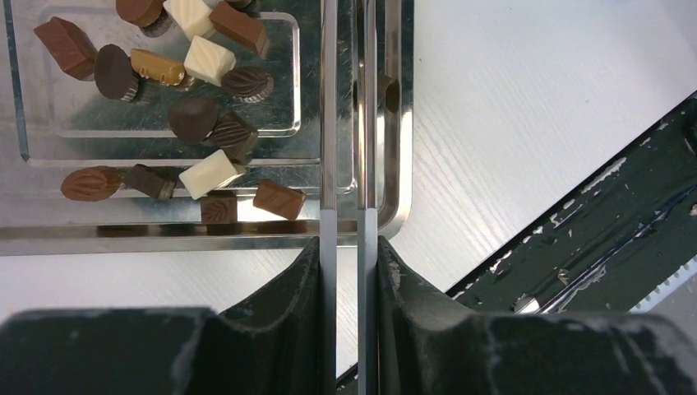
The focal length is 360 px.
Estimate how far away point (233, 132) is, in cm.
25.0
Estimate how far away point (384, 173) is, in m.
0.280
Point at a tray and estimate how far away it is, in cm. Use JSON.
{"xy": [71, 131], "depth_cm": 25.6}
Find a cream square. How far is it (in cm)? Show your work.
Location: (209, 62)
Opposite edges: (201, 79), (217, 45)
Apparent size = sqrt((217 - 201)^2 + (79 - 45)^2) = 38 px
True size ≈ 2.6 cm
Distance = focal length * true size / apparent size = 360 * 2.6 / 38 = 24.6 cm
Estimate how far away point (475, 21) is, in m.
0.273
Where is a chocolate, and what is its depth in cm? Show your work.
Location: (66, 41)
Opposite edges: (54, 58), (86, 35)
Apparent size = sqrt((86 - 54)^2 + (58 - 35)^2) = 39 px
True size ≈ 2.6 cm
Distance = focal length * true size / apparent size = 360 * 2.6 / 39 = 24.0 cm
